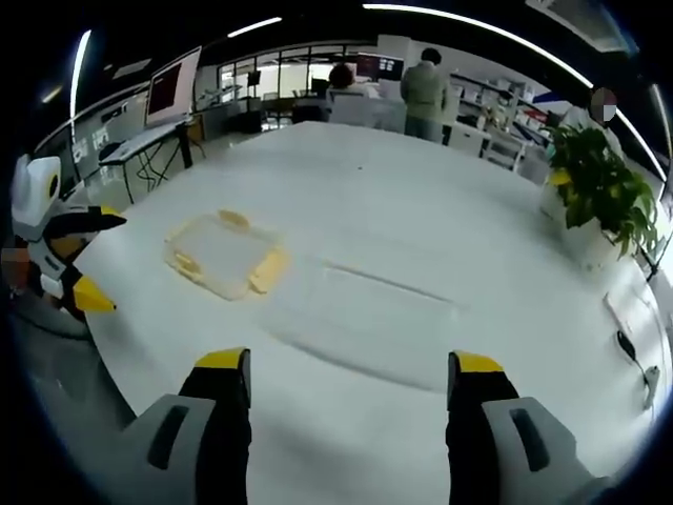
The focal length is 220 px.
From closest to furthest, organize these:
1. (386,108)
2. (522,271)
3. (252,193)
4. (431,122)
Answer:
(522,271), (252,193), (386,108), (431,122)

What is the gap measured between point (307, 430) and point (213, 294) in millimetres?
175

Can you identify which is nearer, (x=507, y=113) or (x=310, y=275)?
(x=310, y=275)

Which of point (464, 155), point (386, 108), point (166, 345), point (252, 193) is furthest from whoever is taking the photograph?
point (386, 108)

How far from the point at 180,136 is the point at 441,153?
3.306ft

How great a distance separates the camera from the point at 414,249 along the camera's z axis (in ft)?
0.985

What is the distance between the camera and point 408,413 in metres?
0.146

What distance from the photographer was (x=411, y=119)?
2.105m

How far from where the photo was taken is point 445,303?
234 mm

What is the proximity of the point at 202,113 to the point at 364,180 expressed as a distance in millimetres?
4992

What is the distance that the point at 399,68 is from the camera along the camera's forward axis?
2.586m

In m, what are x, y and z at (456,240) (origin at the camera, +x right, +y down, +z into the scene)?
(0.180, -0.025, 0.326)

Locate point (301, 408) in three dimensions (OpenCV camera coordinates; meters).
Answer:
(-0.035, 0.123, 0.147)

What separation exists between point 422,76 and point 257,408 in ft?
9.183

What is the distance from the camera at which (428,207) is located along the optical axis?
15.49 inches

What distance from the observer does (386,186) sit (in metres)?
0.442

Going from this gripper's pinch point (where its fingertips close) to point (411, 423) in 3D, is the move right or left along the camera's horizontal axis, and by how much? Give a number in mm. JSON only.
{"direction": "right", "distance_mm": 44}

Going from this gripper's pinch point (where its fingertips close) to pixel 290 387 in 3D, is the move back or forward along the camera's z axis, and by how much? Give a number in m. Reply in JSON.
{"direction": "forward", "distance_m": 0.032}

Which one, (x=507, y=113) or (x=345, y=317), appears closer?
(x=345, y=317)

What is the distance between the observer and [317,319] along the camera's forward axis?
212 millimetres

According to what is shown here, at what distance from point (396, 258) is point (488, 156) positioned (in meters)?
3.141

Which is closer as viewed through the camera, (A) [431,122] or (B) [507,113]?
(A) [431,122]

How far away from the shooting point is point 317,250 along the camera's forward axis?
28.5 cm

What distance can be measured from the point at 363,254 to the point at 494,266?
8.20 inches

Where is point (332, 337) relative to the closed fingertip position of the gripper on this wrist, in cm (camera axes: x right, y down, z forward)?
(-2.3, 2.1, 7.1)

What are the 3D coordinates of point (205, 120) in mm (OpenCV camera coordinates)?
(-2948, -2863, 3385)

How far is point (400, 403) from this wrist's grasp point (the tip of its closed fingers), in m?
0.082
